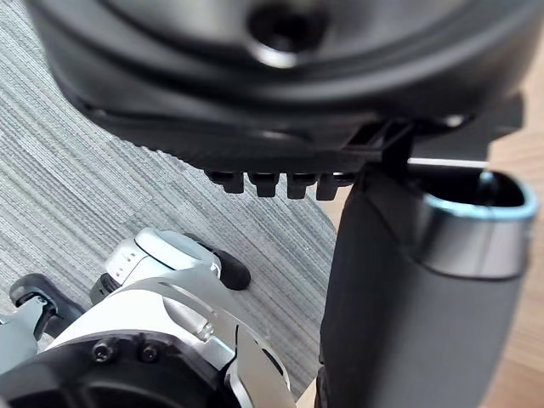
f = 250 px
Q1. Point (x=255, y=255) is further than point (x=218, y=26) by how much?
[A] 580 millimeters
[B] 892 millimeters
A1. [A]

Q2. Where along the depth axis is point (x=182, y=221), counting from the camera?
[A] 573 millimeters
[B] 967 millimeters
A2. [A]

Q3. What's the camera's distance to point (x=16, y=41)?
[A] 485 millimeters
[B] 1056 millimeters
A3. [A]

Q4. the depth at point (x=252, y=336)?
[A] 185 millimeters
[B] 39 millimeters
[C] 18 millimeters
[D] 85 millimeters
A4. [A]

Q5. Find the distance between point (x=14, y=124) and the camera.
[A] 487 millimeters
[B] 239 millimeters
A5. [A]

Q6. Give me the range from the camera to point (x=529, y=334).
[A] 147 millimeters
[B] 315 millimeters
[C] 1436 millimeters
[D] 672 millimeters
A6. [B]

